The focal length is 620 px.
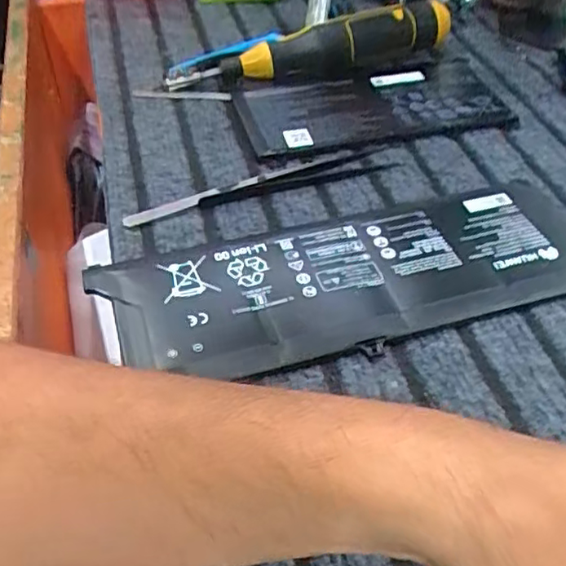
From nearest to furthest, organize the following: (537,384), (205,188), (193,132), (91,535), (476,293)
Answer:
(91,535)
(537,384)
(476,293)
(205,188)
(193,132)

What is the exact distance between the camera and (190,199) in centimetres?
36.8

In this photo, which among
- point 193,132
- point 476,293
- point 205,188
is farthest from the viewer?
point 193,132

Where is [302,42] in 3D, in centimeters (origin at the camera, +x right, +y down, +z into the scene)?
(1.4, -17.9, 46.4)

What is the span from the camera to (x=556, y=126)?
43.3cm

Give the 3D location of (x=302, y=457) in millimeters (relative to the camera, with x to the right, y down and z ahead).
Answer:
(5, 48, 170)

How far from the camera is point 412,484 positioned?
161mm

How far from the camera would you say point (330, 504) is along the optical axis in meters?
0.166

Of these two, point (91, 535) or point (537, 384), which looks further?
point (537, 384)

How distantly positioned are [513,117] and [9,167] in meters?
0.338

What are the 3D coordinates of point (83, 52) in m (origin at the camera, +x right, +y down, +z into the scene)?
(-0.202, -0.234, 0.630)

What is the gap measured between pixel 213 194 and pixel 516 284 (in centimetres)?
17.8

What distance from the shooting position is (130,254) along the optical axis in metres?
0.339

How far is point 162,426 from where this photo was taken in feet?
0.599

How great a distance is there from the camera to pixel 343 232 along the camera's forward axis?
1.131ft

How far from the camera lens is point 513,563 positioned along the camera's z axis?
0.152 meters

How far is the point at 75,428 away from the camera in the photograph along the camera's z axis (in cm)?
18.5

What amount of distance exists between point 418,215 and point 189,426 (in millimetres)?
218

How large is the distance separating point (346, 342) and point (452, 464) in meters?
0.132

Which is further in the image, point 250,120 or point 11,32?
point 11,32

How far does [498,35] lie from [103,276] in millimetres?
412

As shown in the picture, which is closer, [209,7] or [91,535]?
[91,535]

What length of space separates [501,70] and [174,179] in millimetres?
276
